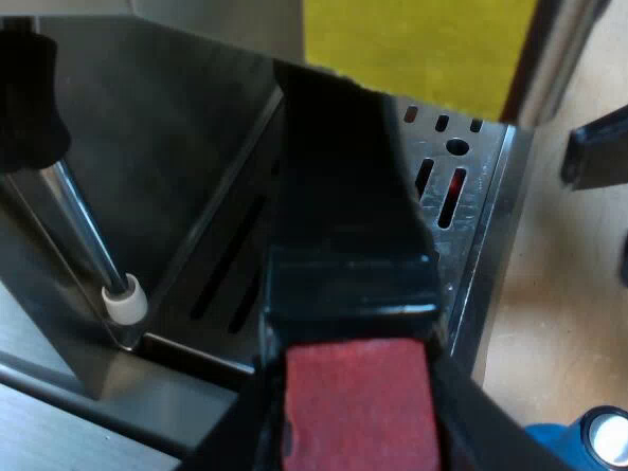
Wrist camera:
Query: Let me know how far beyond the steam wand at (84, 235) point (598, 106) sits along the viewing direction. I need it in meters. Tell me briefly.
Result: About 0.221m further away.
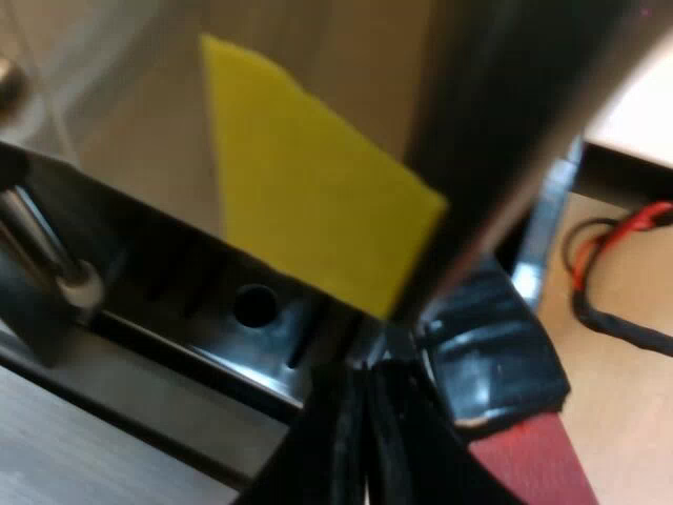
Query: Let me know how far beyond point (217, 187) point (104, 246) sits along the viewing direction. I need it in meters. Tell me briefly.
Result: About 0.166m further away.
